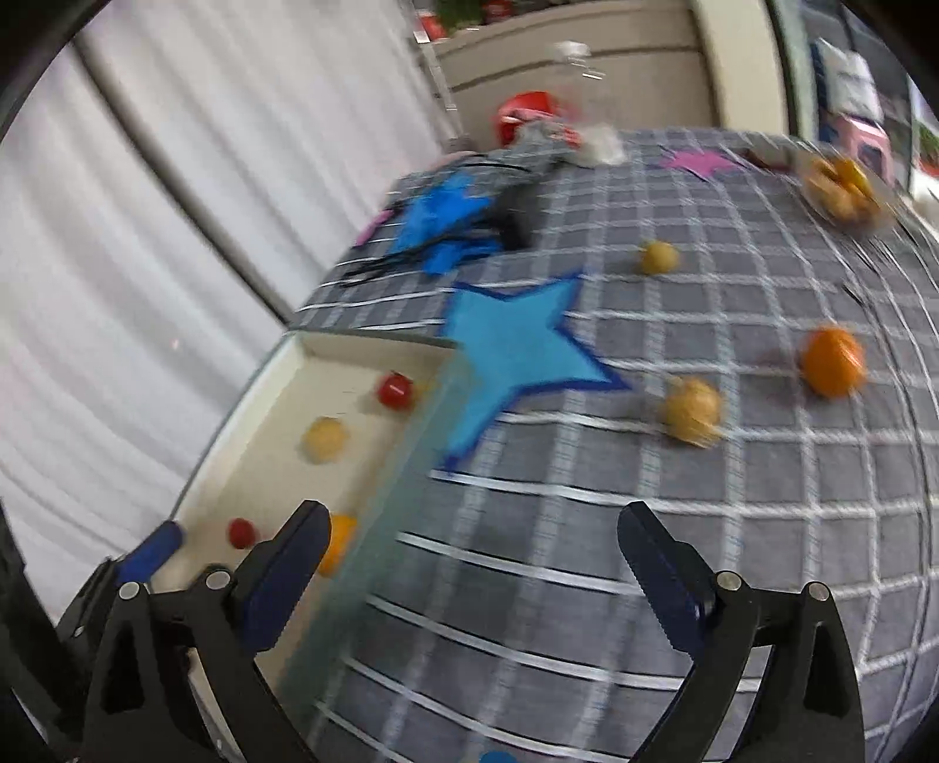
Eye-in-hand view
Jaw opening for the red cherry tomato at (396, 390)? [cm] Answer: roughly 2.2cm
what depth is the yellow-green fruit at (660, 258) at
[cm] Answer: 19.9cm, roughly.
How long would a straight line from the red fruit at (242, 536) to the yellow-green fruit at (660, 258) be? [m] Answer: The distance is about 0.340m.
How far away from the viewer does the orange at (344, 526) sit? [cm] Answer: I'd estimate 16.3cm.
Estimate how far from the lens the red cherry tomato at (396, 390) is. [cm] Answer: I'd say 22.1cm.
